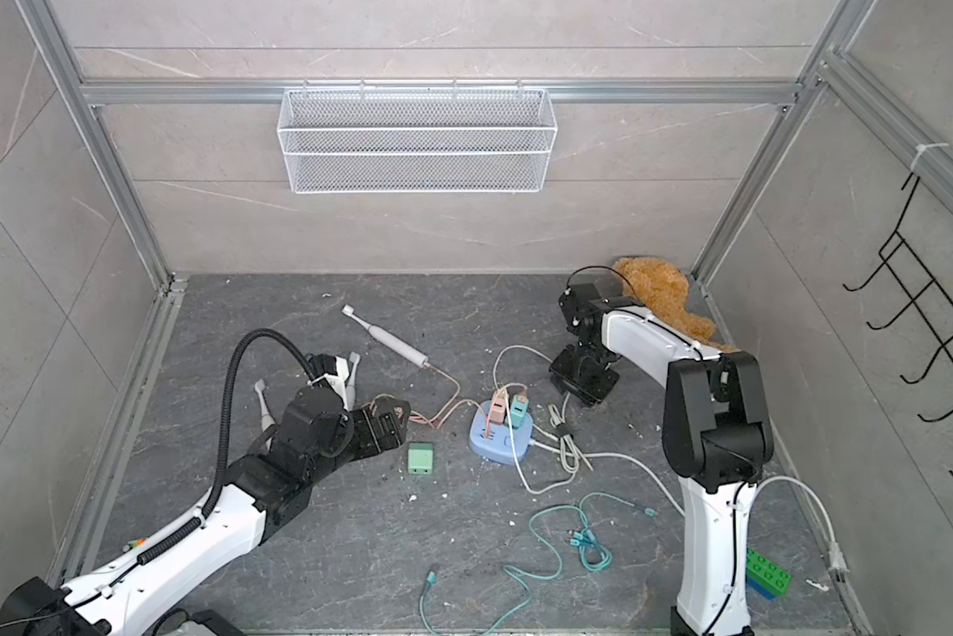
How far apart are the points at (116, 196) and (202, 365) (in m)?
0.35
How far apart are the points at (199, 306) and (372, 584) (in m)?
0.67
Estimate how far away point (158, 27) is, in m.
0.87
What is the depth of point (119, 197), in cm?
106.6
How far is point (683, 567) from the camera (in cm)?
67.7
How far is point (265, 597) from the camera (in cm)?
82.3
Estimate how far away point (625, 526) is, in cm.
88.7
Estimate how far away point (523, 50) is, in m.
0.90
